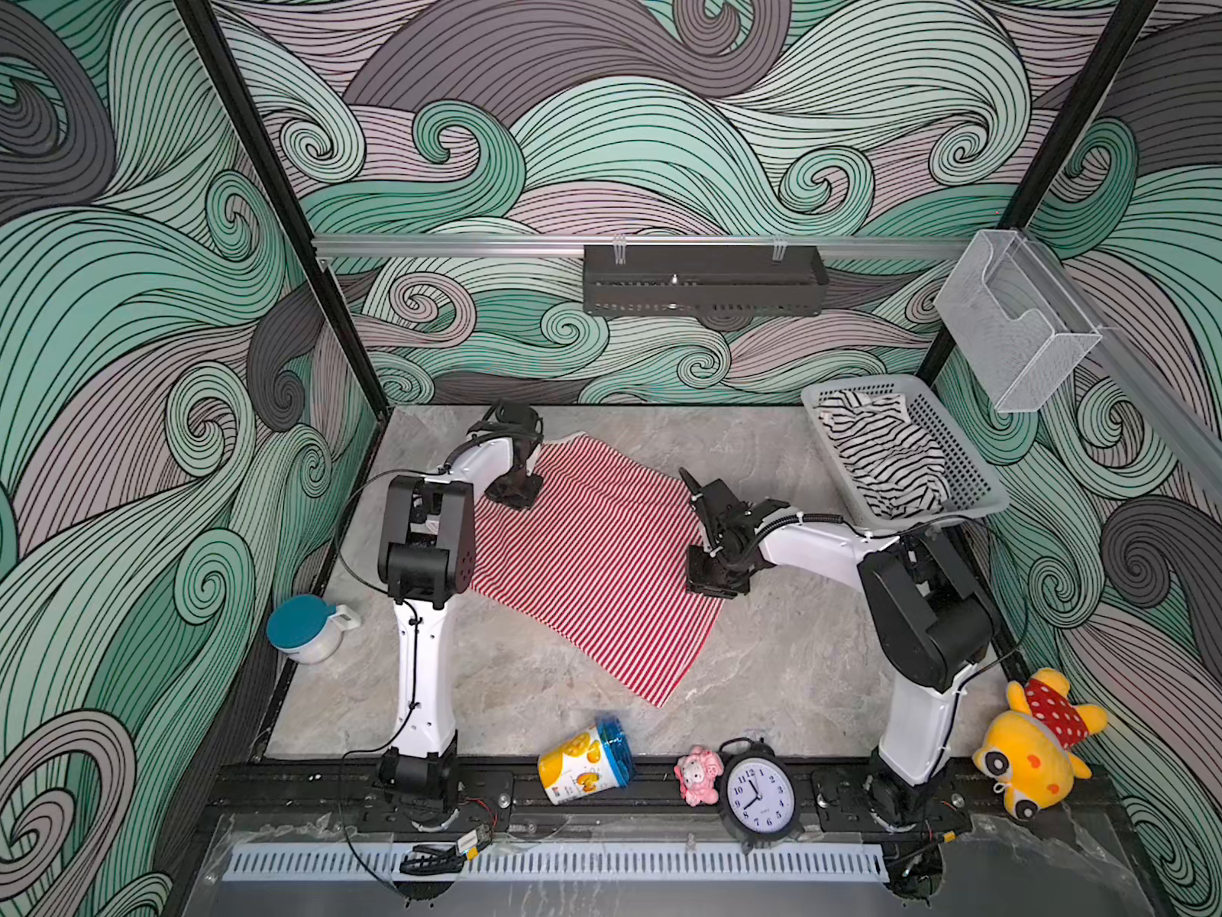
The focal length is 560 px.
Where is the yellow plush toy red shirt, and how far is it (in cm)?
(1029, 753), 71.8 cm
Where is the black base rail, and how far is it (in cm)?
(318, 796), 76.4 cm
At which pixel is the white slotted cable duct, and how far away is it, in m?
(357, 862), 0.704 m
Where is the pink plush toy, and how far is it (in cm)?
(698, 773), 73.4 cm
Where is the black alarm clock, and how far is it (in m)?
(760, 796), 0.731 m
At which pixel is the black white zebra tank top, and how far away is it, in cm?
(897, 465), 107.8 cm
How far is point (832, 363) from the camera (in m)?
1.197
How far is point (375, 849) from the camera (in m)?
0.717
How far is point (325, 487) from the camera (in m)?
1.056
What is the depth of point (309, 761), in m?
0.797
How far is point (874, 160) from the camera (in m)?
0.874
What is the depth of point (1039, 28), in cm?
73.8
